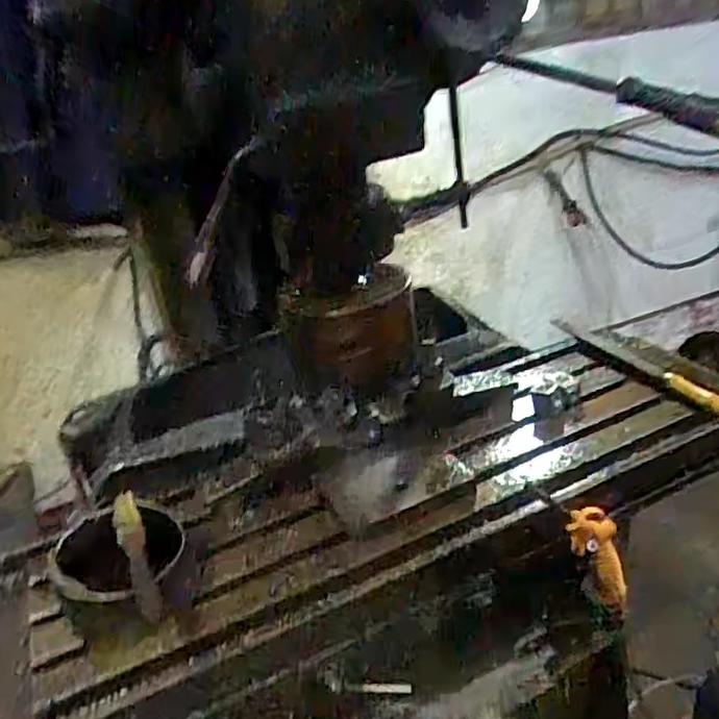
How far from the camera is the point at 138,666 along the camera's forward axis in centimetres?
51.3

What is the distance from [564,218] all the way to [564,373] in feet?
4.792

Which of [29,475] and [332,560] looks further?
[29,475]

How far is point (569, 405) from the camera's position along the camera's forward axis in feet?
2.475

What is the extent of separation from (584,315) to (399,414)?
1.946 meters

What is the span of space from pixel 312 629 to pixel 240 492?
15.0cm

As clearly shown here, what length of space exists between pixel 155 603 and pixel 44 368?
1.462 metres

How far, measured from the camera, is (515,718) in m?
0.627

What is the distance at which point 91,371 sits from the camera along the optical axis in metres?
1.870

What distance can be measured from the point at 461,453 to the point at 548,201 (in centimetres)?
153.0

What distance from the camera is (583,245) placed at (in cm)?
225.7

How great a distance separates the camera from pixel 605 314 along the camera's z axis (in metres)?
2.521

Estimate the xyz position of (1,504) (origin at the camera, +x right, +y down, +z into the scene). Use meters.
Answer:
(-0.792, 0.321, 1.492)

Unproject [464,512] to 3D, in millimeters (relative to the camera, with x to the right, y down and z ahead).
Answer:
(94, 138, 608)

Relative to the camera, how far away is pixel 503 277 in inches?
87.39

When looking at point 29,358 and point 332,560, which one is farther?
point 29,358

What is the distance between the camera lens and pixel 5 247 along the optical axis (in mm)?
1548

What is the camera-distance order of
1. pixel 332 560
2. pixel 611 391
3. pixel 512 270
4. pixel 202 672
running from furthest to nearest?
pixel 512 270 → pixel 611 391 → pixel 332 560 → pixel 202 672

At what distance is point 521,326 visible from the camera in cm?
241.6

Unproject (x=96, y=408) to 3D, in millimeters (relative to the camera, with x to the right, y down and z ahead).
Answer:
(-343, 64, 879)

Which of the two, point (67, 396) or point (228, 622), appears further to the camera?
point (67, 396)

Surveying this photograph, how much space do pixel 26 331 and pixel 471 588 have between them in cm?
149.3

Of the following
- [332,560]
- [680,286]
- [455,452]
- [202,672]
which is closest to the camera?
[202,672]
